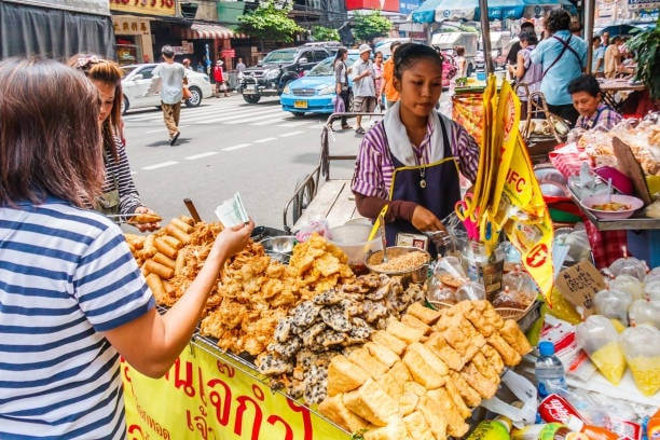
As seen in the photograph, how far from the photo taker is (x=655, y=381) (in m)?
1.80

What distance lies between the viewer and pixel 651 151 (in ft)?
10.2

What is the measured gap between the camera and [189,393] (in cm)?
237

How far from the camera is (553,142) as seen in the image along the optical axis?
4.79m

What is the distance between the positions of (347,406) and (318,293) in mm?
598

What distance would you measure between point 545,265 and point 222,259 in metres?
1.04

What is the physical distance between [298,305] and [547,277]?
0.91 m

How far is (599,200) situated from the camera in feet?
8.34

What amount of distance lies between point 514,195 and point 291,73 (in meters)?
19.7

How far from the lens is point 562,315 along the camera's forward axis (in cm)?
227

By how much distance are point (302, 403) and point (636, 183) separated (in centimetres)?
200

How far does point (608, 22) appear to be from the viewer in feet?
43.4

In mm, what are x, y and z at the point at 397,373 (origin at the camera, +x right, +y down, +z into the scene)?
(208, 474, 1582)

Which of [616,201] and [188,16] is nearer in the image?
[616,201]

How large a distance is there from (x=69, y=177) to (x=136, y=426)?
189 cm

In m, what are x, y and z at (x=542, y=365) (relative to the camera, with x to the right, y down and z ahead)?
(0.76, 0.52, 1.84)

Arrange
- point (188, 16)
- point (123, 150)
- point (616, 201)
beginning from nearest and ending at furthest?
point (616, 201) → point (123, 150) → point (188, 16)

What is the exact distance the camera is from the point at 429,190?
2.80 m

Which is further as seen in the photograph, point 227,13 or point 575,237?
point 227,13

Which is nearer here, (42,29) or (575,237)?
(575,237)

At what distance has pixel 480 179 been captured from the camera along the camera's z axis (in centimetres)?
186

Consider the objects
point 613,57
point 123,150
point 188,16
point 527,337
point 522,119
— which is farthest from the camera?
point 188,16

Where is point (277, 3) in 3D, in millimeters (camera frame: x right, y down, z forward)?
(-3182, -13156, 31219)
